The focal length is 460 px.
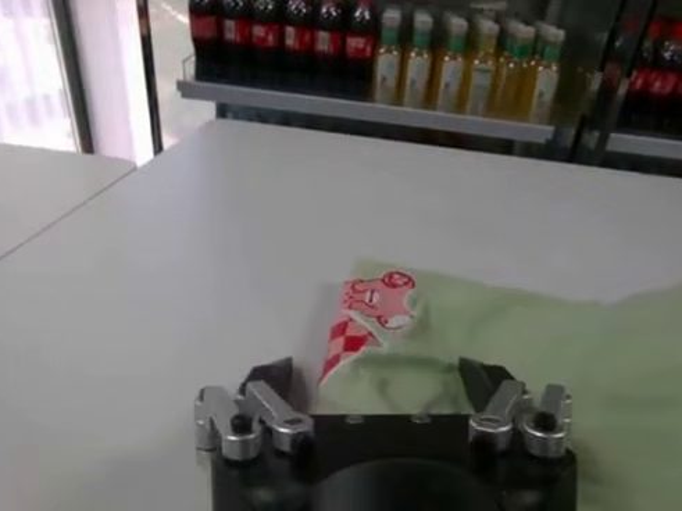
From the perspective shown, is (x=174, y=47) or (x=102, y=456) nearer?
(x=102, y=456)

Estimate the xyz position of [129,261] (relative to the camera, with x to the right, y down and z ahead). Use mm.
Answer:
(-143, 4, 314)

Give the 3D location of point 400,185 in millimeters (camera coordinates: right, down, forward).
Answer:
(62, -72, 472)

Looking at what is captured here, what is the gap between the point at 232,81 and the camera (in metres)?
1.104

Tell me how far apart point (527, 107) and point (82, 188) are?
3.215 feet

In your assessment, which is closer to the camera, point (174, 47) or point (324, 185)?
point (324, 185)

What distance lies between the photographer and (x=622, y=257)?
383mm

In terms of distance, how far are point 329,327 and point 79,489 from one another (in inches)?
5.70

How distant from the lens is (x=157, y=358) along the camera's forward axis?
0.241 meters

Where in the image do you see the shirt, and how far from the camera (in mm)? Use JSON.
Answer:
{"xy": [599, 361], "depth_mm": 261}

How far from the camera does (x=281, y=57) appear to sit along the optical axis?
42.27 inches

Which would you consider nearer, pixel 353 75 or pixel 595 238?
pixel 595 238

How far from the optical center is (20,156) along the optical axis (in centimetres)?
44.7

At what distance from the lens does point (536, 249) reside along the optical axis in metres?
0.382

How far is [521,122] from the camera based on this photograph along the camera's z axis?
105.6 centimetres

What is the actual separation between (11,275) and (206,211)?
14.3 centimetres

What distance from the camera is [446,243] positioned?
0.375 m

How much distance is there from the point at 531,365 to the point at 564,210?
0.242 m
